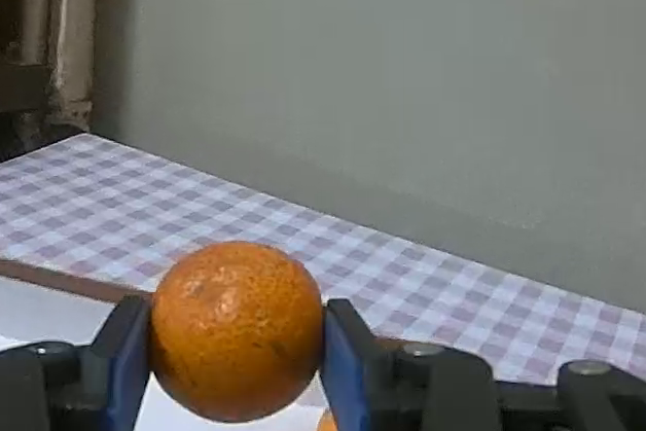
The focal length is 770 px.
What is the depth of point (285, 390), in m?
0.128
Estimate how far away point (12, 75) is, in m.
0.674
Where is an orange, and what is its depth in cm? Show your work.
Position in the image: (235, 311)
Edges: (236, 242), (236, 421)
Span in the image = 421 - 242 = 179 px
Real span ≈ 3.3 cm
Depth = focal length · real span / span in the image = 770 · 3.3 / 179 = 14.2 cm
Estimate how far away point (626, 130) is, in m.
0.497
